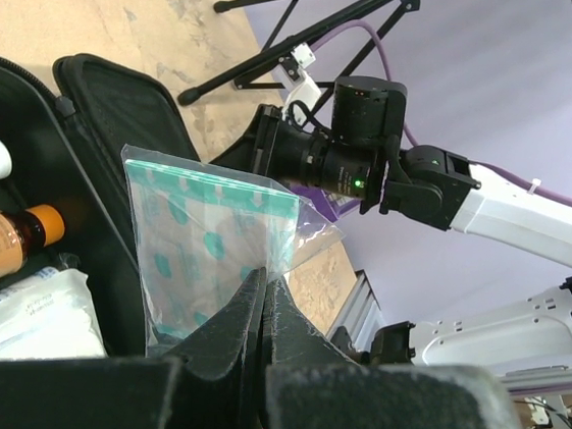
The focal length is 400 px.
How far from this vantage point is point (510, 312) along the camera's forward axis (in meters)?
0.467

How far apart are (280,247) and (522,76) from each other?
675mm

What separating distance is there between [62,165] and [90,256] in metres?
0.067

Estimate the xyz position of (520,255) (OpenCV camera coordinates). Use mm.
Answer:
(433, 75, 725)

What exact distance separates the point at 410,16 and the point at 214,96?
1.219 feet

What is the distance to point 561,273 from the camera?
0.707m

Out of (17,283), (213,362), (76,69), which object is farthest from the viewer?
(76,69)

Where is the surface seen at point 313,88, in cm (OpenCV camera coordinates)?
(3.0, -14.0, 43.8)

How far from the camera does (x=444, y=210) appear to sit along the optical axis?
37.8cm

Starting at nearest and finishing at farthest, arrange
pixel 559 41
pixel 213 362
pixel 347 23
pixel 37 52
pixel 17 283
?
pixel 213 362 → pixel 17 283 → pixel 37 52 → pixel 347 23 → pixel 559 41

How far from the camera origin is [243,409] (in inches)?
2.54

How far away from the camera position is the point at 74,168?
275 mm

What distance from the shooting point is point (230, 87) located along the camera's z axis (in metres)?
0.631

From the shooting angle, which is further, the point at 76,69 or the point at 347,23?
the point at 347,23

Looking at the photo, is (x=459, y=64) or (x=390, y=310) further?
(x=390, y=310)

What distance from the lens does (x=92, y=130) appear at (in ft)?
0.960

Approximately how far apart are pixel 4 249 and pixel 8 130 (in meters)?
0.091

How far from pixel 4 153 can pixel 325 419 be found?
30.0 centimetres

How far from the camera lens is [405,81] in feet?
2.326

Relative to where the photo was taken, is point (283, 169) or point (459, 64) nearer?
point (283, 169)

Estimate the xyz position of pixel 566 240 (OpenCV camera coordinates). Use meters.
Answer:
(0.265, 0.025, 0.370)

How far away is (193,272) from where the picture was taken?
0.495 ft

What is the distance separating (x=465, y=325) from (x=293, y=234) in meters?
0.442
